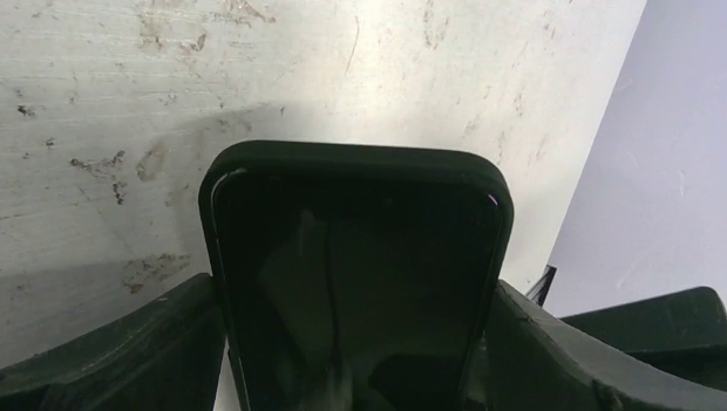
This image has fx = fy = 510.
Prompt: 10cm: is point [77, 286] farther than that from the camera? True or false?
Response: true

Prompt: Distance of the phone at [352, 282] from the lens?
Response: 13.3cm

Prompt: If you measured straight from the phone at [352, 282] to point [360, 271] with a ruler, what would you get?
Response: 0.5cm

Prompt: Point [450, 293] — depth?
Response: 13.3cm

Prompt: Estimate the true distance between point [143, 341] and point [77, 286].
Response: 4.4cm

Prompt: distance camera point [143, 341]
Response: 9.4cm

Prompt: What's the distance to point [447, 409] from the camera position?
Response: 16.2cm

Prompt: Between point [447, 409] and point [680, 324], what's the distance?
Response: 8.8cm

